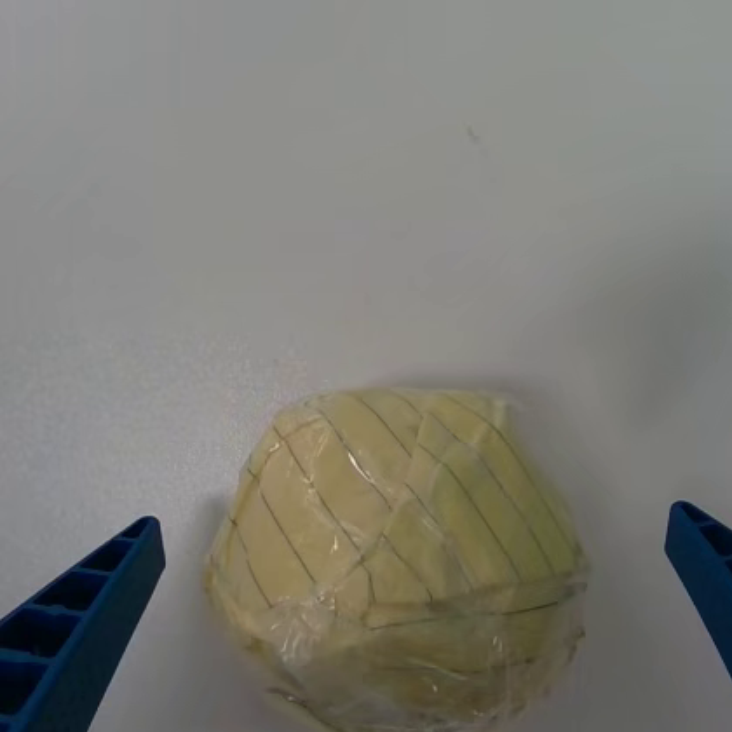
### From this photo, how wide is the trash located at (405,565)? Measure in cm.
roughly 5.8 cm

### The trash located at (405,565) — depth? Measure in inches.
roughly 3.9 in

